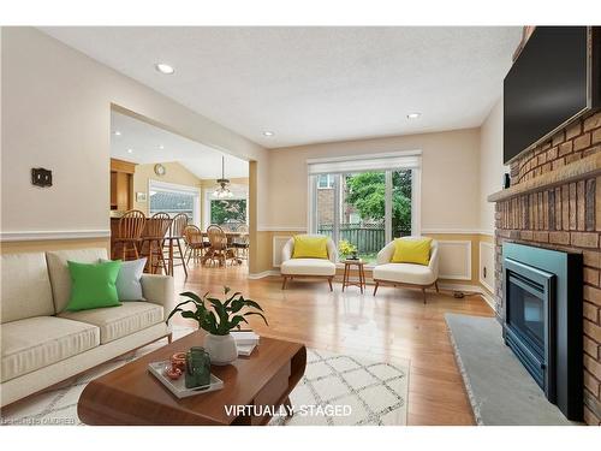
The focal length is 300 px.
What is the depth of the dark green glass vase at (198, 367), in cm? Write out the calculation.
Edge pixels: (198, 346), (198, 388)
Actual size: about 16.3 cm
Size in the image = 388 - 346 = 42 px
Depth = focal length * actual size / size in the image = 300 * 16.3 / 42 = 116.4 cm
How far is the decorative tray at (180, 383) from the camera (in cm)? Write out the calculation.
Edge pixels: (148, 366), (222, 388)
Actual size: about 29.9 cm
Size in the image = sqrt((222 - 148)^2 + (388 - 366)^2) = 77 px
Depth = focal length * actual size / size in the image = 300 * 29.9 / 77 = 116.5 cm
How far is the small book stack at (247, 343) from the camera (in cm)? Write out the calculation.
Edge pixels: (231, 335), (259, 335)
Actual size: about 14.2 cm
Size in the image = 259 - 231 = 28 px
Depth = focal length * actual size / size in the image = 300 * 14.2 / 28 = 152.1 cm
